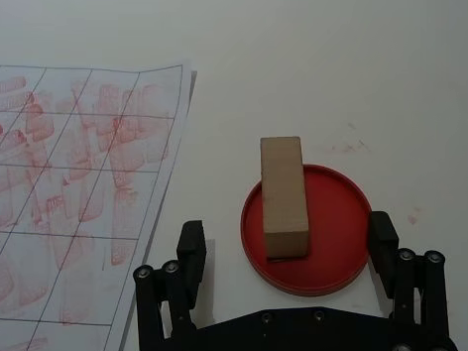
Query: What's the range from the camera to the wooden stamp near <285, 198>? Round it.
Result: Estimated at 17 cm.
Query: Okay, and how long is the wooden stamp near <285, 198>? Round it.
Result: I'd guess 6 cm.
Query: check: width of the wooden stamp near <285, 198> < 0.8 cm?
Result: No
